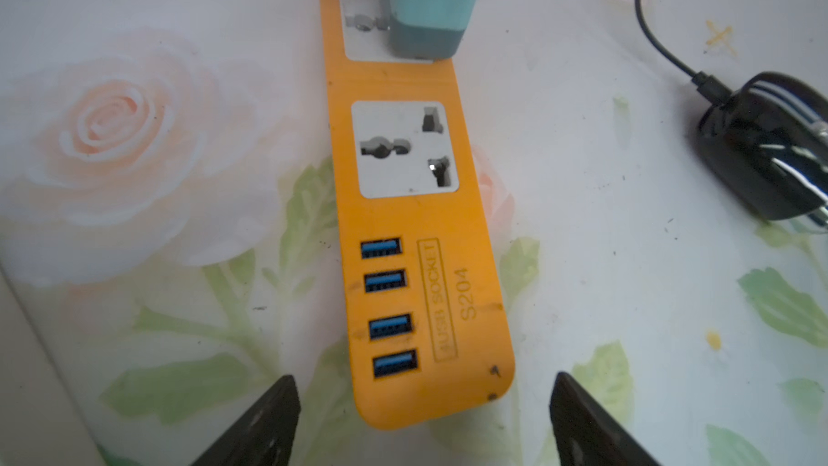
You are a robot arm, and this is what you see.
Relative to the gripper's fingertips, the orange power strip near x=426, y=321 is positioned 0.001 meters to the left, 0.020 meters up and 0.008 meters forward.
